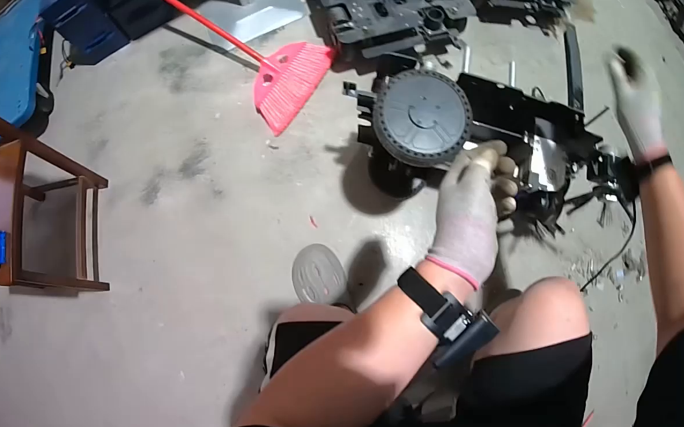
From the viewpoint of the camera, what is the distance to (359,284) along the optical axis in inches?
36.48

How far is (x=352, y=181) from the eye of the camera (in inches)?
36.45

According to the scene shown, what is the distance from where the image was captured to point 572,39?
55.1cm

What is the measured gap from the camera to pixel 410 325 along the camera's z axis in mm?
299

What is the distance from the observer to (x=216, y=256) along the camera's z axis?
36.08 inches

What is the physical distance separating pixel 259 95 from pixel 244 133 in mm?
117

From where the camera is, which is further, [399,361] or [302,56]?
[302,56]

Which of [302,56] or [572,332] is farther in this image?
[302,56]

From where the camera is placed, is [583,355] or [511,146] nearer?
[583,355]

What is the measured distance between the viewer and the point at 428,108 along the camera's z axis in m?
0.55

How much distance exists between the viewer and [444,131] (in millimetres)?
547

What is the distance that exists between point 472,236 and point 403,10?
78.7cm

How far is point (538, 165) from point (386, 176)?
411 millimetres

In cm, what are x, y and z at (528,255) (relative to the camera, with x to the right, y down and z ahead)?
(52.0, 12.5, 89.4)

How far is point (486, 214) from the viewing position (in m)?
0.30

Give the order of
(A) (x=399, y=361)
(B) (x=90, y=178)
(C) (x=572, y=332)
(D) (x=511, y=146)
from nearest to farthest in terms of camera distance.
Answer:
(A) (x=399, y=361)
(C) (x=572, y=332)
(D) (x=511, y=146)
(B) (x=90, y=178)

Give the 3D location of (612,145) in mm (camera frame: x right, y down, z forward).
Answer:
(534, -118, 538)

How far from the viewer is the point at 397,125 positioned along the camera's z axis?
1.797 ft

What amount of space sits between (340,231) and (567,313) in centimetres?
62.4

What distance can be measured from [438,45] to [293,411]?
106.5 cm

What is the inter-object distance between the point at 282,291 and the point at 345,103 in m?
0.55

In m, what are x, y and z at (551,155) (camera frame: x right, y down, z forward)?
(0.380, -0.097, 0.555)

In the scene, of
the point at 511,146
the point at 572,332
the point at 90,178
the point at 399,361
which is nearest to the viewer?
the point at 399,361
